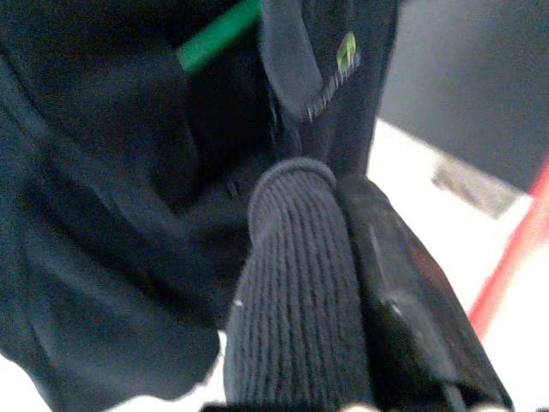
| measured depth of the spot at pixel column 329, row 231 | 6.1cm |
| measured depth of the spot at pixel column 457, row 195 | 80.2cm |
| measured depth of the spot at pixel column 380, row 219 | 6.8cm |
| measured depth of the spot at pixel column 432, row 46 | 50.1cm |
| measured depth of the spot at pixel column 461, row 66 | 49.3cm |
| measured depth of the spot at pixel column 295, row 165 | 7.5cm |
